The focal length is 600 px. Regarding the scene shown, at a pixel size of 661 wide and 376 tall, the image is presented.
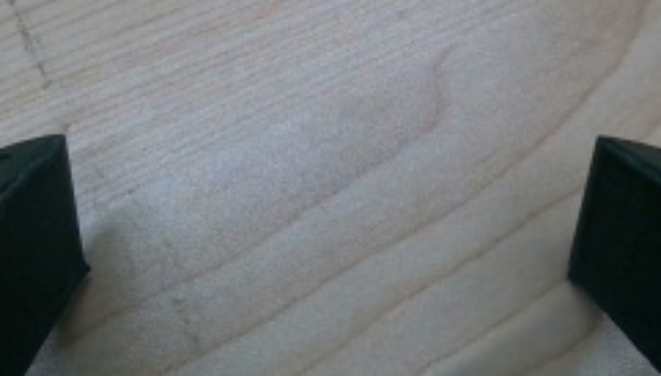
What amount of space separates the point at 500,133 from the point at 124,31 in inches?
2.99

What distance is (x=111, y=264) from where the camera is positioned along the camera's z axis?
98 mm

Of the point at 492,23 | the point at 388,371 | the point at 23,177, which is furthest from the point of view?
the point at 492,23

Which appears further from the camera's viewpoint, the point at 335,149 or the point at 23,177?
the point at 335,149

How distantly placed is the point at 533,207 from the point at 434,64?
0.110ft

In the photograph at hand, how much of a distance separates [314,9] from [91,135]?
0.051m

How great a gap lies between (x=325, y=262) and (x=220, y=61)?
45 millimetres

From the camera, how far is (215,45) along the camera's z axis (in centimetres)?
11.7

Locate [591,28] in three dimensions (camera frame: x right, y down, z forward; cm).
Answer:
(5.3, -3.3, 12.6)

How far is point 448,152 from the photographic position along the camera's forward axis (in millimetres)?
112

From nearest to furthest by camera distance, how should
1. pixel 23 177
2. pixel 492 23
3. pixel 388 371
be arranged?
pixel 23 177 < pixel 388 371 < pixel 492 23

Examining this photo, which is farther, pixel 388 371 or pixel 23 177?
pixel 388 371

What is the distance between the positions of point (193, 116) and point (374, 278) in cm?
4.5

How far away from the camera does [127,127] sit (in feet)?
0.355

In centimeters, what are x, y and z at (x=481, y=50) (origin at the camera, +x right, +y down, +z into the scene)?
(3.0, -2.7, 12.2)

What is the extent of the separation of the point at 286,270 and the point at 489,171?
0.136ft

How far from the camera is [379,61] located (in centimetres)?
11.8

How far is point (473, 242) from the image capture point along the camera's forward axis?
4.12 inches

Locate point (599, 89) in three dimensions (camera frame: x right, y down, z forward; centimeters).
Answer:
(5.2, -1.9, 12.0)

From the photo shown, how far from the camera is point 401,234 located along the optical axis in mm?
104

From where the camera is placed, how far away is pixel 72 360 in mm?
91

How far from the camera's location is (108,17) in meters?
0.117
